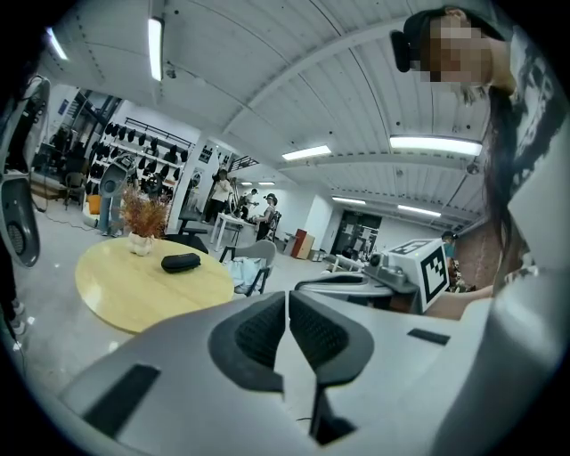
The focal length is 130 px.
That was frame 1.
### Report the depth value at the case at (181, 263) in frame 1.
Looks like 0.41 m.

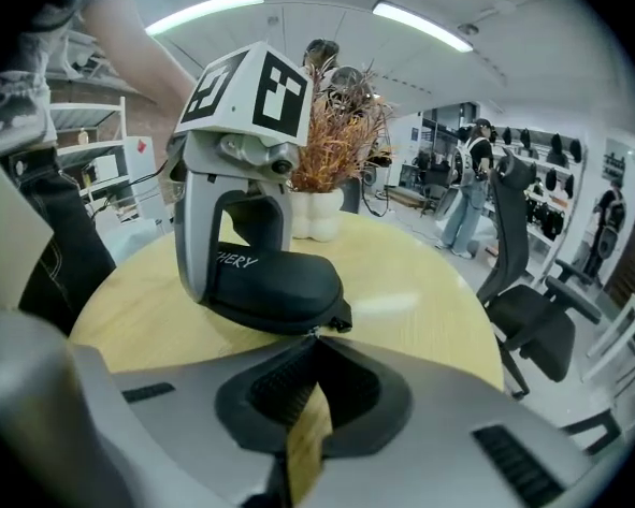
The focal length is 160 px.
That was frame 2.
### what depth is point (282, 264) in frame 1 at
The camera is 3.51 m from point (282, 264) in frame 1.

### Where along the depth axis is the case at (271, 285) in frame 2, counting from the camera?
0.12 m, roughly.

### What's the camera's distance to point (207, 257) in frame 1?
0.65 m or so.

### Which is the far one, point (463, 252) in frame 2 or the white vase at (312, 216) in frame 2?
Point (463, 252) in frame 2 is more distant.

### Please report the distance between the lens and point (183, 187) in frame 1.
Around 2.67 m.

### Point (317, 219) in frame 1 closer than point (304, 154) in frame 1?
Nope

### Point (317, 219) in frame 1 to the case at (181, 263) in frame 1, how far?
It's about 4.68 m.

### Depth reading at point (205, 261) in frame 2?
It's about 0.11 m away.

